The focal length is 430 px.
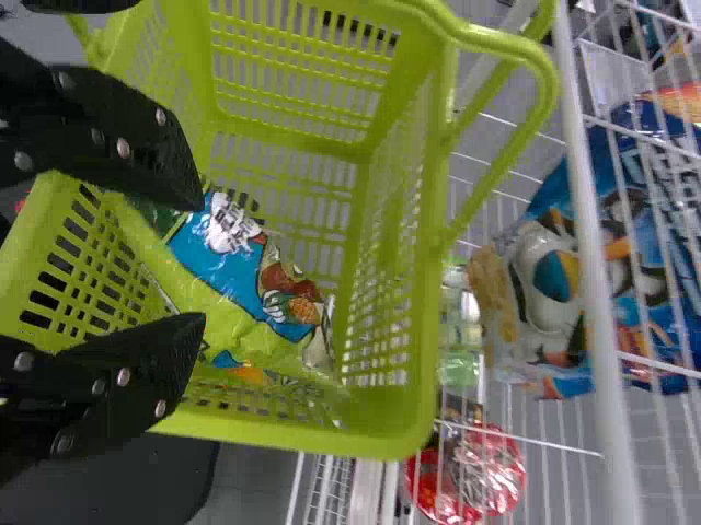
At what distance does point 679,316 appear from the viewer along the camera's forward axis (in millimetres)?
326

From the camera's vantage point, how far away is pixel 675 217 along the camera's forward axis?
34.9 cm

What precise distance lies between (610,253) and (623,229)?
0.024 meters

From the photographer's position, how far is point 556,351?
403 millimetres

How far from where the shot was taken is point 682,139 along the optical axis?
36.5 cm

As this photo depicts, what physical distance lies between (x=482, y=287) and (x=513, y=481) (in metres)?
0.233

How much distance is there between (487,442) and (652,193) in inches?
12.92

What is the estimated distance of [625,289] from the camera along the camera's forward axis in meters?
0.362

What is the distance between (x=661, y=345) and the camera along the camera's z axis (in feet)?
1.086

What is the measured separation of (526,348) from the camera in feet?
1.405

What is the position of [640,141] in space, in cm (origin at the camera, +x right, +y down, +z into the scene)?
(25.1, -10.5, 37.8)

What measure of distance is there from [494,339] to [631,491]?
0.305 m

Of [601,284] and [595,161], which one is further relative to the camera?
[595,161]

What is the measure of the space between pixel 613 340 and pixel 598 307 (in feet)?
0.054

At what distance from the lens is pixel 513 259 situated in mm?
464

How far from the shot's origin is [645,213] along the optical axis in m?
0.368

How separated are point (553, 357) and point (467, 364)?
13.45 inches

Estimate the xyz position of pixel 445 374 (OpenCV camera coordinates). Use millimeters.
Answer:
(149, 191, 714)

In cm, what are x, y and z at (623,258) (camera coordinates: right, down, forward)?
(23.2, -0.1, 37.0)
